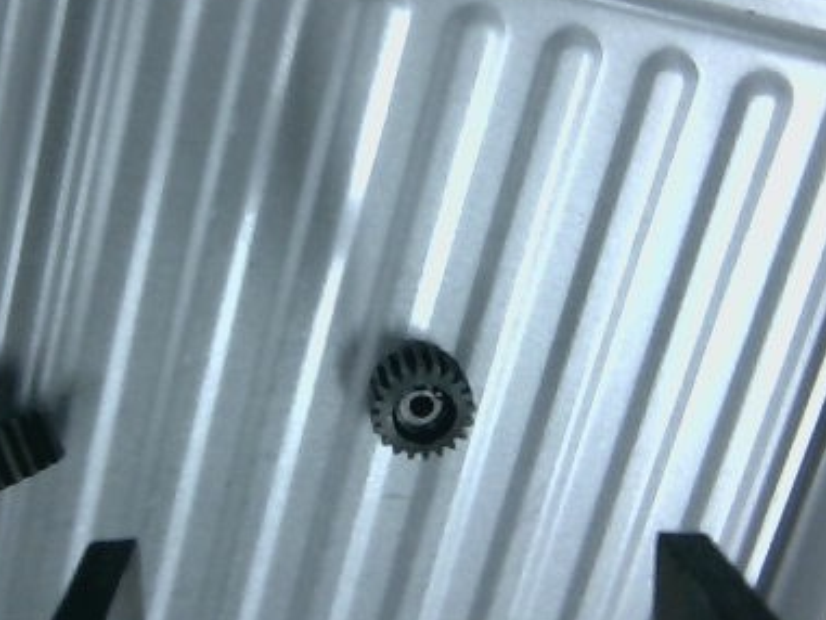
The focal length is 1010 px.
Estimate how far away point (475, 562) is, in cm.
22.8
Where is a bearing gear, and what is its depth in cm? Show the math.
Pixel: (423, 399)
Edge pixels: (422, 341), (422, 456)
Span in pixels = 456 - 341 = 115 px
True span ≈ 2.4 cm
Distance from the camera = focal length · true span / span in pixels = 1010 · 2.4 / 115 = 21.1 cm
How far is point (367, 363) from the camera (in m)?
0.217
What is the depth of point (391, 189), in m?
0.208
